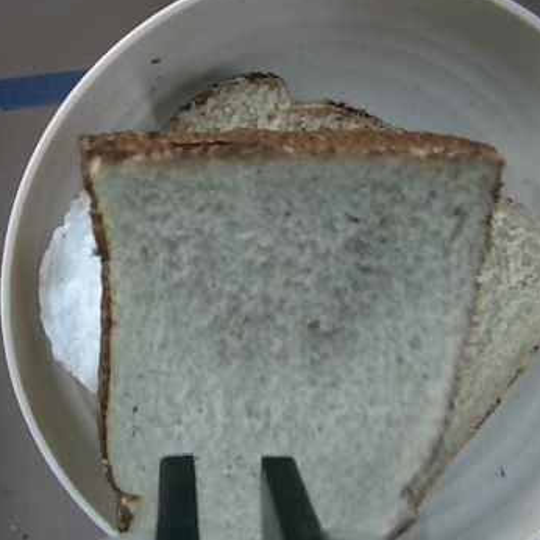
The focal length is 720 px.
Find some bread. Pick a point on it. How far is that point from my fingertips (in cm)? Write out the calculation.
Where the fingertips would meet: at (228, 506), depth ~ 16.0 cm
Bread: at (286, 311), depth ~ 19.9 cm
Forward = object depth - fingertip depth = 19.9 - 16.0 = 3.9 cm
Right of the fingertips ~ 1.9 cm
Down from the fingertips ~ -3.9 cm
Distance = sqrt(forward**2 + right**2 + down**2) = sqrt(3.9**2 + 1.9**2 + (-3.9)**2) = 5.8 cm
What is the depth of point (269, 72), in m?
0.224
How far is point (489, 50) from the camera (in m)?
0.211
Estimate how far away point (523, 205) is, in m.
0.229
